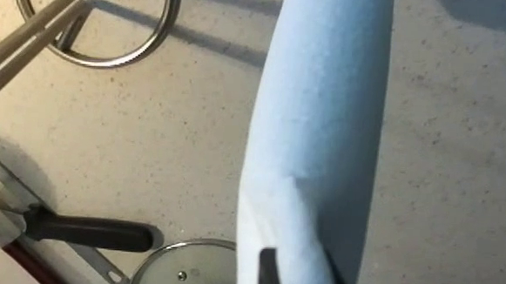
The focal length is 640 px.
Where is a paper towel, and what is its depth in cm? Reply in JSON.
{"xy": [304, 204], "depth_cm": 16.7}
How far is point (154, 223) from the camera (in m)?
0.644
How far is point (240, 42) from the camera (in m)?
0.537
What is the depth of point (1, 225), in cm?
64.9
